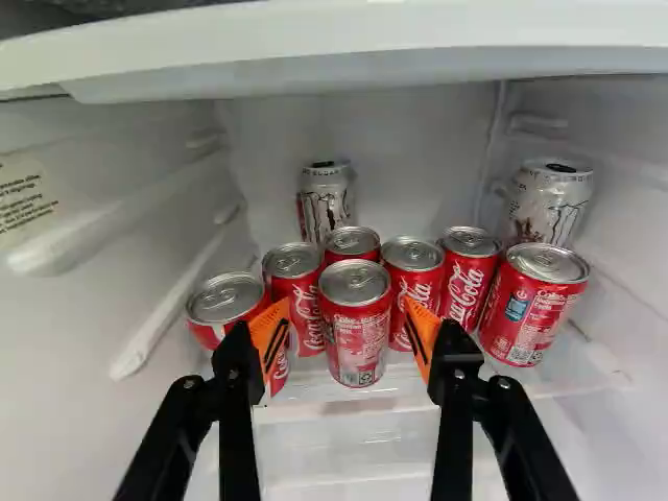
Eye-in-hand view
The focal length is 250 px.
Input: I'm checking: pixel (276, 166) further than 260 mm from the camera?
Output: Yes
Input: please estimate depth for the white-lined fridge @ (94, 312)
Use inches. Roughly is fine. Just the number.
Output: 6
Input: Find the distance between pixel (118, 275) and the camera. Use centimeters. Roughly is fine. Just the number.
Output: 16
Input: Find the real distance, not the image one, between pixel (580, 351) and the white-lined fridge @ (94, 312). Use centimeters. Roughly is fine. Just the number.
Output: 40
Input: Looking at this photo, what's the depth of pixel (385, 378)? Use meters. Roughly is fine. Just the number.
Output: 0.22
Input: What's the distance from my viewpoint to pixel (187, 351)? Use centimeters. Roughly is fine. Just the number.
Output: 23
